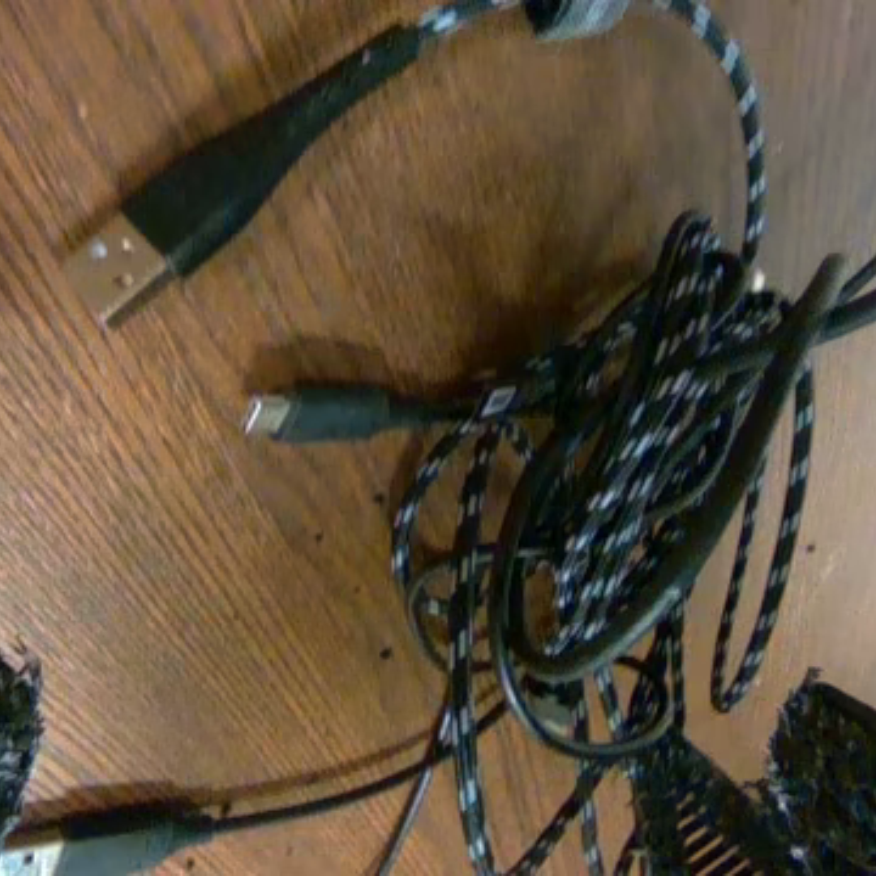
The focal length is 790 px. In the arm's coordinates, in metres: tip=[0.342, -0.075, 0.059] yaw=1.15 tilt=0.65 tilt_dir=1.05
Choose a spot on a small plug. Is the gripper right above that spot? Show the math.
Small plug: at (288, 419)
Where the gripper would land: (163, 450)
Error right in the picture ≈ 0.025 m
Error up in the picture ≈ 0.000 m
Picture right, in the arm's axes = (cos(yaw), sin(yaw)) = (cos(1.15), sin(1.15)) = (0.408, 0.913)
Picture up, in the arm's axes = (-sin(yaw), cos(yaw)) = (-0.913, 0.408)
Move = error right × picture right + error up × picture up = 0.025 × (0.408, 0.913) + 0.000 × (-0.913, 0.408) = (0.010, 0.023) m
Target = tip + move = (0.342, -0.075) + (0.010, 0.023) = (0.352, -0.052) m
Length of the move = √(0.010² + 0.023²) = 0.025 m
Lined up (within 0.02 m)? 0.025 ≥ 0.02, so no
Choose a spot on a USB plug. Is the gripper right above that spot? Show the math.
USB plug: at (139, 256)
Where the gripper would land: (163, 450)
Error right in the picture ≈ 0.002 m
Error up in the picture ≈ 0.038 m
Picture right, in the arm's axes = (cos(yaw), sin(yaw)) = (cos(1.15), sin(1.15)) = (0.408, 0.913)
Picture up, in the arm's axes = (-sin(yaw), cos(yaw)) = (-0.913, 0.408)
Move = error right × picture right + error up × picture up = 0.002 × (0.408, 0.913) + 0.038 × (-0.913, 0.408) = (-0.034, 0.017) m
Target = tip + move = (0.342, -0.075) + (-0.034, 0.017) = (0.308, -0.058) m
Length of the move = √((-0.034)² + 0.017²) = 0.038 m
Lined up (within 0.02 m)? 0.038 ≥ 0.02, so no
